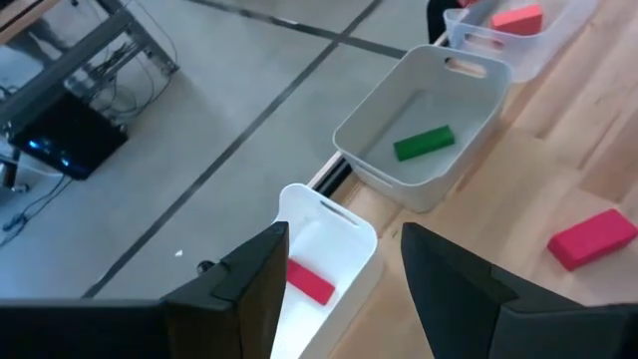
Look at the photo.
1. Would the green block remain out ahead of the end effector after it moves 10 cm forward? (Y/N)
Y
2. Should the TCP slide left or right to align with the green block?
right
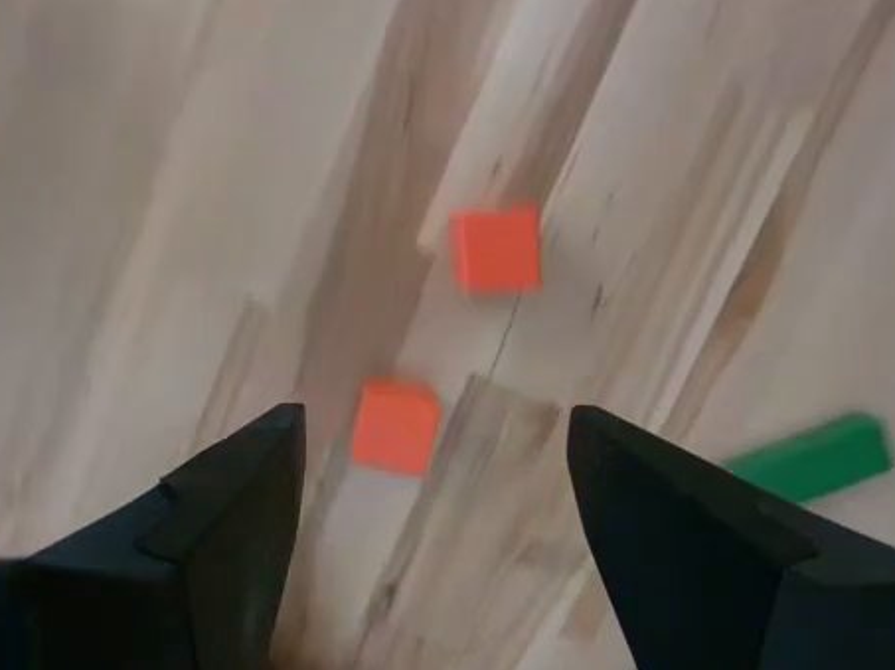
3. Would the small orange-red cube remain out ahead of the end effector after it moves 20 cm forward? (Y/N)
N
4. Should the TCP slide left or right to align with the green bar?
right
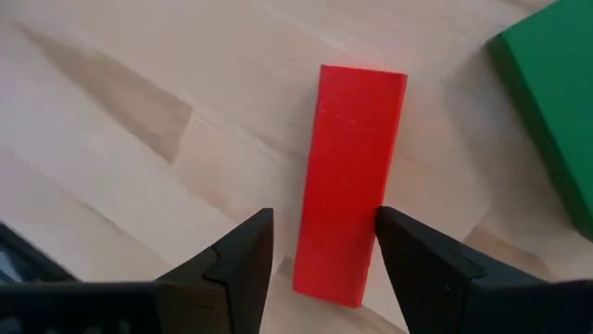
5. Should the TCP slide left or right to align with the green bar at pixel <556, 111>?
right
